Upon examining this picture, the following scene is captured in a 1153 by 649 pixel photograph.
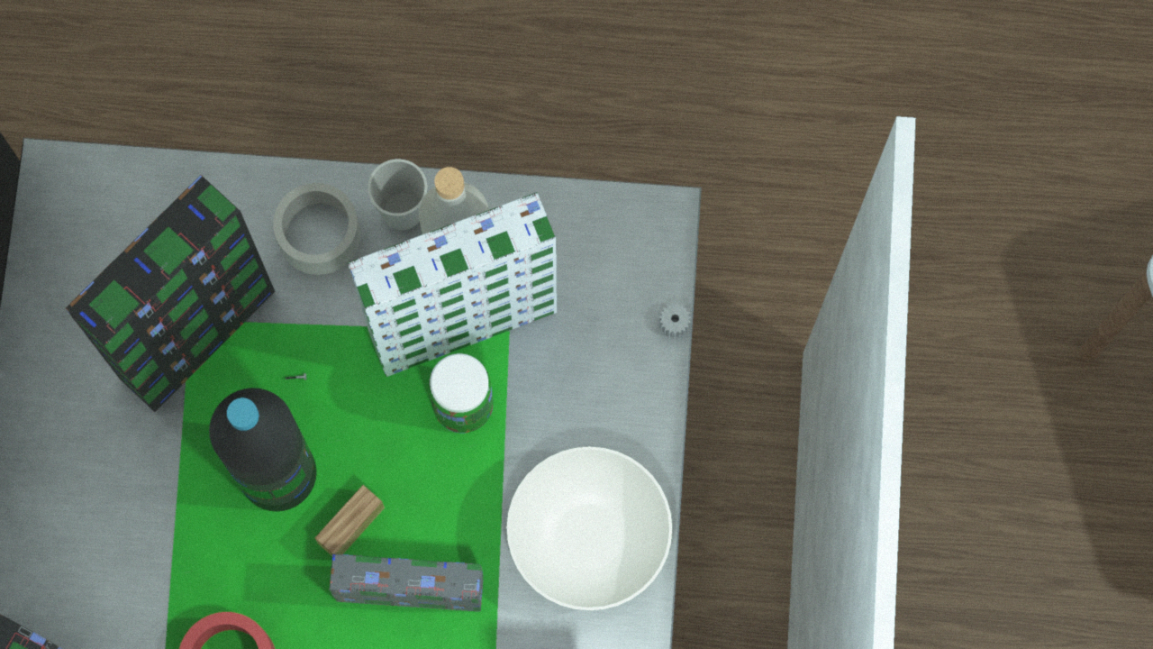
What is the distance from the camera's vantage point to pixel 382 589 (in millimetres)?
2589

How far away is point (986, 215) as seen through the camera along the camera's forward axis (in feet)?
11.843

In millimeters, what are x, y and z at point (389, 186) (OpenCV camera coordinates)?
(-215, -159, 2767)

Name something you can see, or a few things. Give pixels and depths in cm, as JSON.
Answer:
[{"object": "box", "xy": [406, 582], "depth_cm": 259.1}]

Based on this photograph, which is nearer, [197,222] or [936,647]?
[197,222]

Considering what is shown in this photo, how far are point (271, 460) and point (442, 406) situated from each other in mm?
233

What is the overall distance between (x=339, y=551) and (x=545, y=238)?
1.473 feet

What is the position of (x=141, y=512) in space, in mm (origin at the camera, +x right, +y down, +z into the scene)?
(-488, 211, 2701)

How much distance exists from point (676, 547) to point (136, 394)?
63.4cm

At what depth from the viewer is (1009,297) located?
3.578m

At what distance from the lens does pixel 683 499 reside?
349.8 centimetres

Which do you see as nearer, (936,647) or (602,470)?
(602,470)

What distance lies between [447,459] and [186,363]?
0.311 metres

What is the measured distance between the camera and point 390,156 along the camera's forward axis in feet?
11.906

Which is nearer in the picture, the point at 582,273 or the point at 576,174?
the point at 582,273

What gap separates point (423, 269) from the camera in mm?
2464

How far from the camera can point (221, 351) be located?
2747mm

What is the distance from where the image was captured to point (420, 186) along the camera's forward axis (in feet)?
9.001
